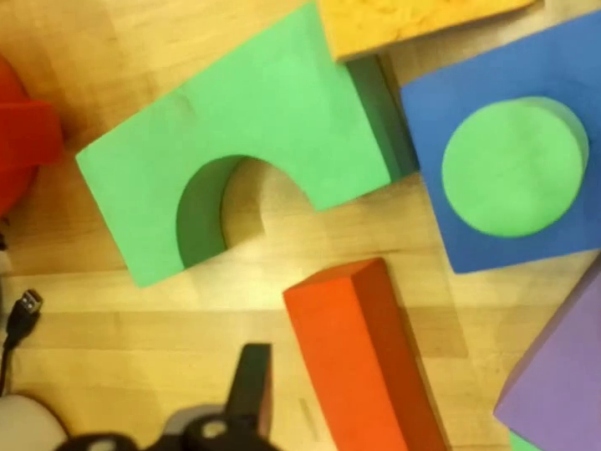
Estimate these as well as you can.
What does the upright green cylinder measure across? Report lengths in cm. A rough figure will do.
4 cm.

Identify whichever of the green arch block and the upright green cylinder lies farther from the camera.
The green arch block.

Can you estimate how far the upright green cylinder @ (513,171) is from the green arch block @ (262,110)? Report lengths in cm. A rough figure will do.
12 cm.

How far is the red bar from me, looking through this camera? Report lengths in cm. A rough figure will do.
27 cm.

